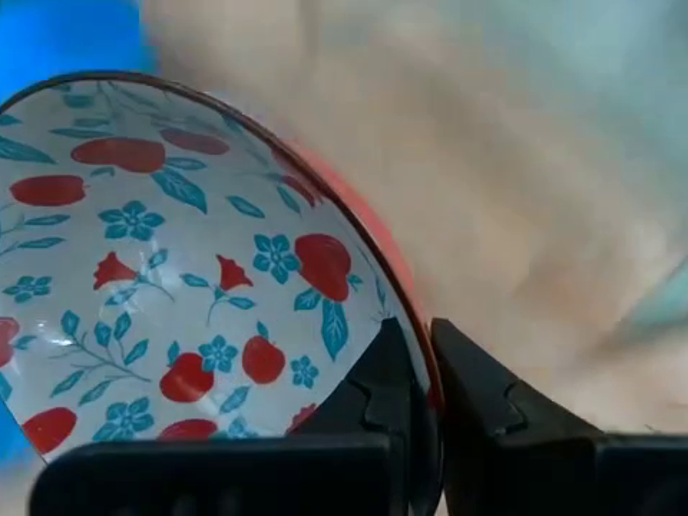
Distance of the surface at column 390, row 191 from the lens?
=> The z-distance from the camera to the surface at column 390, row 191 is 32.5 cm.
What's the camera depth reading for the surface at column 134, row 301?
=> Measured from the camera, the surface at column 134, row 301 is 17.1 cm away.
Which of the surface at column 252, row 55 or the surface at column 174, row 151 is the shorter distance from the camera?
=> Of the surface at column 174, row 151 and the surface at column 252, row 55, the one nearer the lens is the surface at column 174, row 151.
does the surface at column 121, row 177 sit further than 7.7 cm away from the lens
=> Yes
